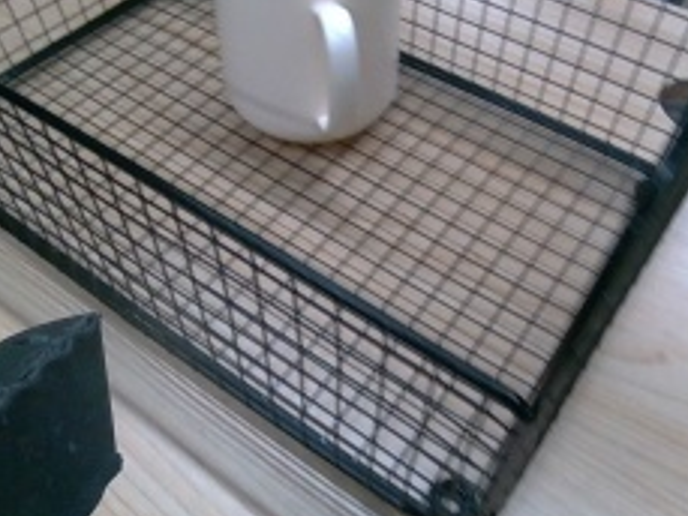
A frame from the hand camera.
Which object, the spot at pixel (x=280, y=418) or the spot at pixel (x=536, y=151), has more distance to the camera?
=> the spot at pixel (x=536, y=151)
depth from camera for the spot at pixel (x=653, y=406)
=> 238mm
Checking: how far is the spot at pixel (x=223, y=103) from my camera right now?
=> 345mm
Which one is closer up, the spot at pixel (x=575, y=463) or the spot at pixel (x=368, y=151)?
=> the spot at pixel (x=575, y=463)
Judging from the image, how far is the spot at pixel (x=368, y=151) from the spot at pixel (x=280, y=418)?
=> 146mm
